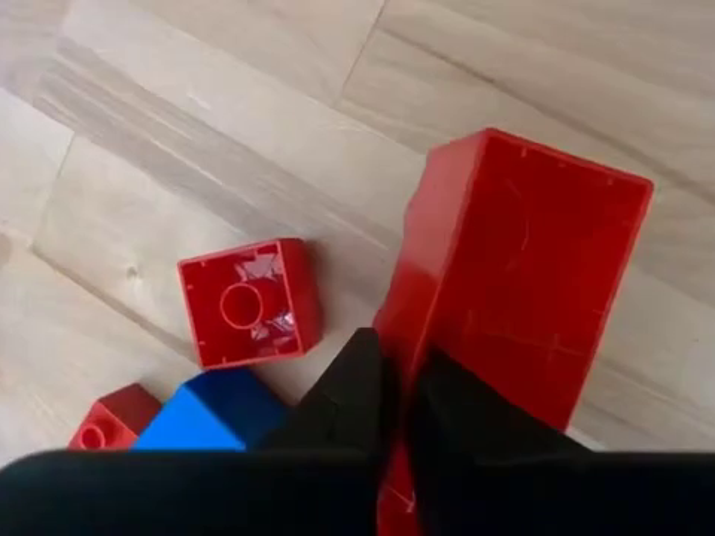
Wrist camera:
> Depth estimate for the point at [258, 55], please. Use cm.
I'd estimate 13.2 cm.
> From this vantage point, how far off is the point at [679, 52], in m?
Depth: 0.116 m.
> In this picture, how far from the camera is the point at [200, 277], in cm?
Depth: 12.4 cm.
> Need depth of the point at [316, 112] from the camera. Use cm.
Depth: 13.1 cm.
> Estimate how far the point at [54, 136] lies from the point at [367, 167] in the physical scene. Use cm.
I'd say 9.7 cm.
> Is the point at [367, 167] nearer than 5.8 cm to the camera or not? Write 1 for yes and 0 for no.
0
